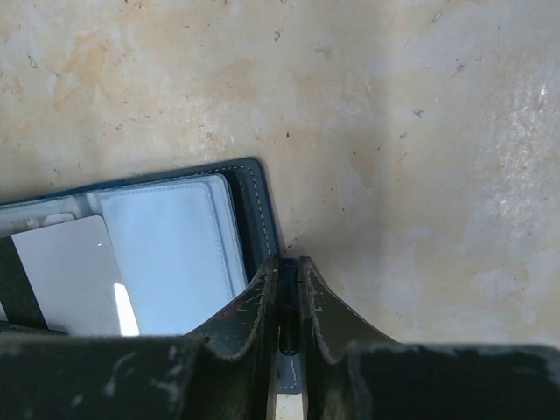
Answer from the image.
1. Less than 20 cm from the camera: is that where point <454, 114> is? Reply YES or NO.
YES
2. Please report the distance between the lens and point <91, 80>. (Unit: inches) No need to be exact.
6 in
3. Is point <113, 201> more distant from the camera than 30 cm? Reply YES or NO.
NO
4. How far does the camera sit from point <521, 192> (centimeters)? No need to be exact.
12 cm
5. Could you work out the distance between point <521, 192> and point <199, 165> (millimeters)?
117 mm
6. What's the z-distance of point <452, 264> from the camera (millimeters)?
133 mm
